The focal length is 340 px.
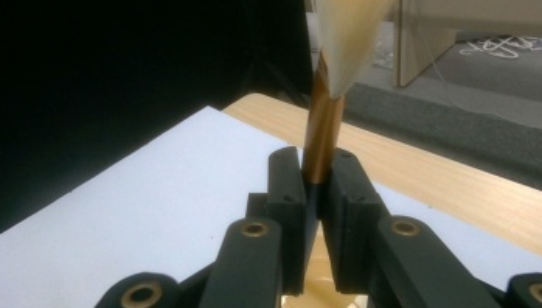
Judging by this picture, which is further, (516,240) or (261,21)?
(261,21)

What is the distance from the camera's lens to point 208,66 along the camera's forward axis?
1284 millimetres

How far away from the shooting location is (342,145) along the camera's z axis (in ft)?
1.559

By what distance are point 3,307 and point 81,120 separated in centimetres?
73.2

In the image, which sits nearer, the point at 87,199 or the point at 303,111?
the point at 87,199

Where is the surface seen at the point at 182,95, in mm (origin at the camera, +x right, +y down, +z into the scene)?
(-320, -212, 1231)

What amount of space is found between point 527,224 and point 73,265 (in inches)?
18.73

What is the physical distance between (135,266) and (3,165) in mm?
747

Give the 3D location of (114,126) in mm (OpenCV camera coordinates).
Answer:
(-489, -85, 1060)

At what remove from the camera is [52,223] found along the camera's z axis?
43.5 centimetres

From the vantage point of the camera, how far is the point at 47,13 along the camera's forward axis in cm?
84.8

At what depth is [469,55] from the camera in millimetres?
2011

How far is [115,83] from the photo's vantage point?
1.026m

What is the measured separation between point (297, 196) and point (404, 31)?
5.954ft

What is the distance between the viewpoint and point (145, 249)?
1.221 feet

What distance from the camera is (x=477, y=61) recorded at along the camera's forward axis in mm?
1942
